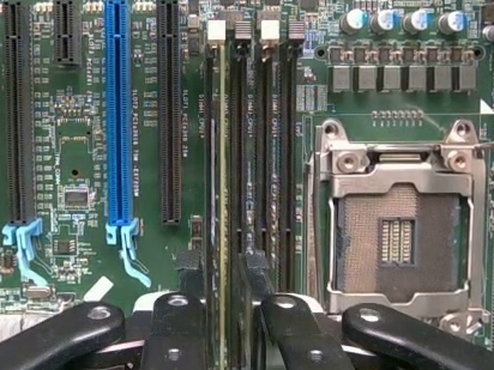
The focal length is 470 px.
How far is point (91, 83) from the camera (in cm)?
19.7
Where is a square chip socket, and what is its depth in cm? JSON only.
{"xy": [398, 223], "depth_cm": 20.0}
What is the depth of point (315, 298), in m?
0.20
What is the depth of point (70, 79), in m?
0.20
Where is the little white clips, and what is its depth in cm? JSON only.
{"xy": [217, 31], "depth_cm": 17.7}
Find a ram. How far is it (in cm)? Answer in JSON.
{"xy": [224, 248], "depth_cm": 19.8}
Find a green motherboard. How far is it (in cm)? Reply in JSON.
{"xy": [85, 86], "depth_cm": 19.7}
